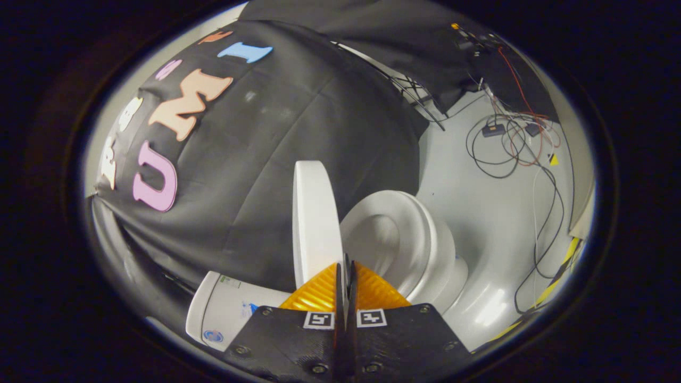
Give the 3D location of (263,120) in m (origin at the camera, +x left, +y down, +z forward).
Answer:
(0.323, -0.356, 0.576)

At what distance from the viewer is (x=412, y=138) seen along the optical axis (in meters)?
0.82

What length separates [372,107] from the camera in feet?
2.27

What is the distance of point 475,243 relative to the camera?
496 millimetres

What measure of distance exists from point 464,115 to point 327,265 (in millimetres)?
1186

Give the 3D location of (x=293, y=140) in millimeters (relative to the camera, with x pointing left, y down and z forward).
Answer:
(198, -261, 626)

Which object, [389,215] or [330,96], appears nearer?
[389,215]

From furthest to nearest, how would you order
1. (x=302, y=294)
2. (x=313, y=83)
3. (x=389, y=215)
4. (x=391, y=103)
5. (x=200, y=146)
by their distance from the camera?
(x=391, y=103), (x=313, y=83), (x=200, y=146), (x=389, y=215), (x=302, y=294)

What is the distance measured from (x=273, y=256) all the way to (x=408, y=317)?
30.73 inches

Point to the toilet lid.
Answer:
[314, 217]

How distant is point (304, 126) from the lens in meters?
0.62

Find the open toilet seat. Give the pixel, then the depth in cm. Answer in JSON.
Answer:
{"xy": [421, 239], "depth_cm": 23.6}

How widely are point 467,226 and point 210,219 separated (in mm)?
1069

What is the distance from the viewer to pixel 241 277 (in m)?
0.68

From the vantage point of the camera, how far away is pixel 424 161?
93.8 cm

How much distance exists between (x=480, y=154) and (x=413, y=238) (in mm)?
726

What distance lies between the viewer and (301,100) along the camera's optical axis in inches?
23.36

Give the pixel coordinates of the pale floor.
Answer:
(495,223)

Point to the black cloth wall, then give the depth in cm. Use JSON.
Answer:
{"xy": [255, 159], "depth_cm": 60.2}

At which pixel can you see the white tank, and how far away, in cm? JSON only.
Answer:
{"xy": [229, 309], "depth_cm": 26.4}

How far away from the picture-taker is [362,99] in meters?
0.66

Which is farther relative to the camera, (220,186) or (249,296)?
(220,186)
